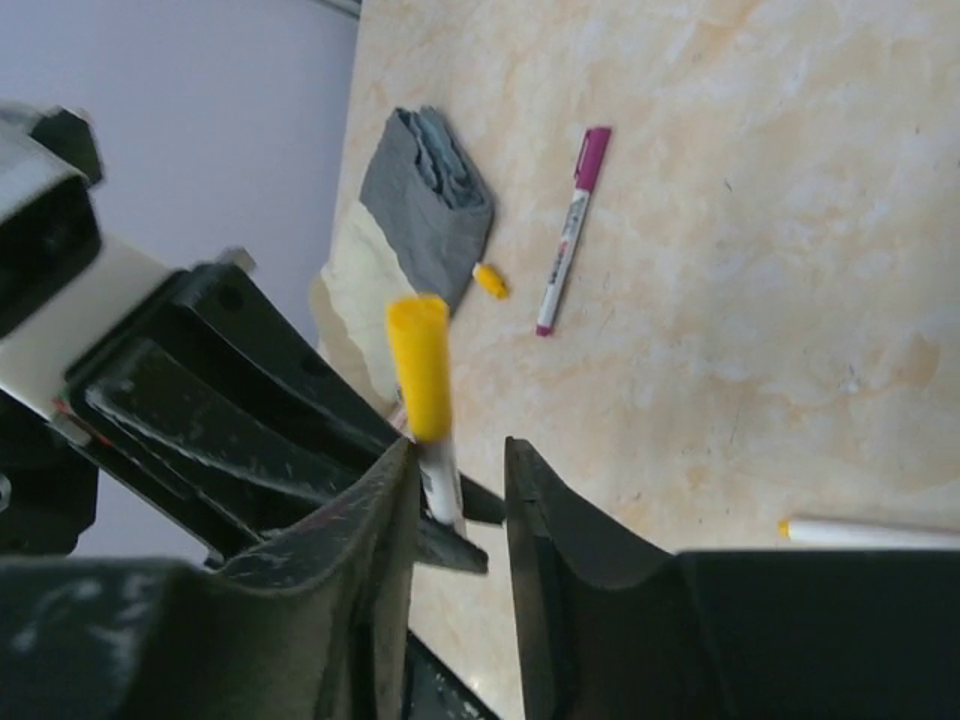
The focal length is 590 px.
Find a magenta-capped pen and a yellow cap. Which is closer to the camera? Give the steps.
Magenta-capped pen: pixel (597, 135), depth ≈ 37.3 cm
Yellow cap: pixel (417, 318), depth ≈ 11.5 cm
Comparison: 11.5 < 37.3
Closer: yellow cap
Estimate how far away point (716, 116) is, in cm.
31.3
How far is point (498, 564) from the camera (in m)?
0.43
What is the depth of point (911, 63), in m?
0.24
